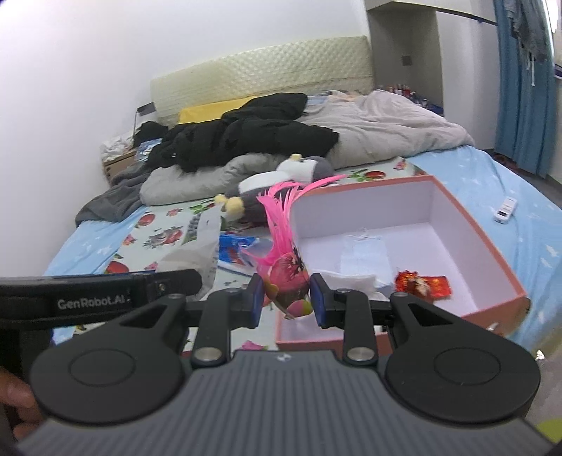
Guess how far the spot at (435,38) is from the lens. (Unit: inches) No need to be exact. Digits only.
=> 53
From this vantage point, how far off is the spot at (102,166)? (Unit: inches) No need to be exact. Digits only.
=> 67
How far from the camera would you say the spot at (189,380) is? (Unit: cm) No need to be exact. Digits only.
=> 5
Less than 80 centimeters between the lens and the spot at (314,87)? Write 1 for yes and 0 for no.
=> 0
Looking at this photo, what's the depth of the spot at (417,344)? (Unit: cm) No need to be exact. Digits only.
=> 6
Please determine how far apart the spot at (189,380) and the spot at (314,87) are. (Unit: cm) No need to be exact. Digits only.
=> 213
